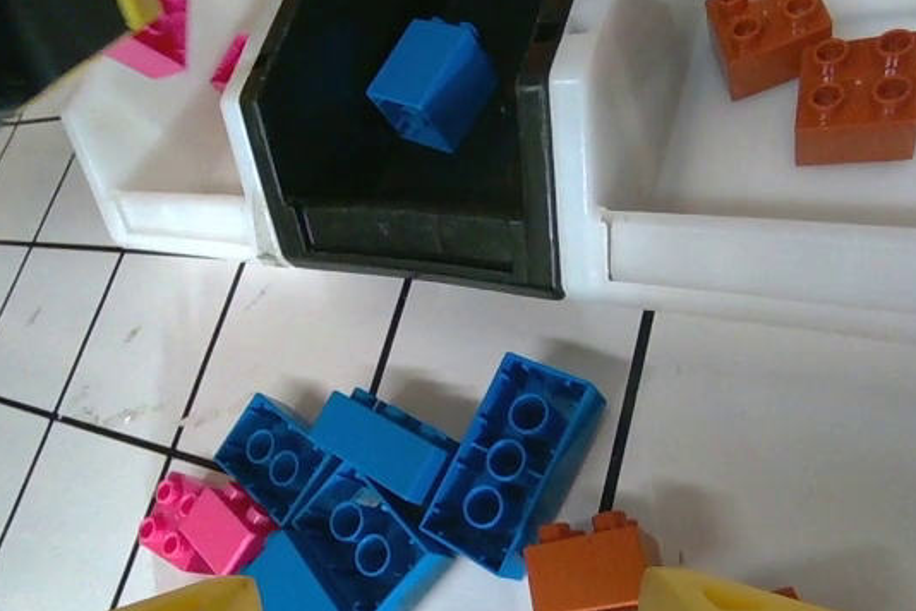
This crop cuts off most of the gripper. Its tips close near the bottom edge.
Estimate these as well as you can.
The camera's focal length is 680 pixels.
<question>What's the distance between the gripper's fingertips and the black tray located at column 400, row 223 (inches)?</question>
<answer>6.5 inches</answer>
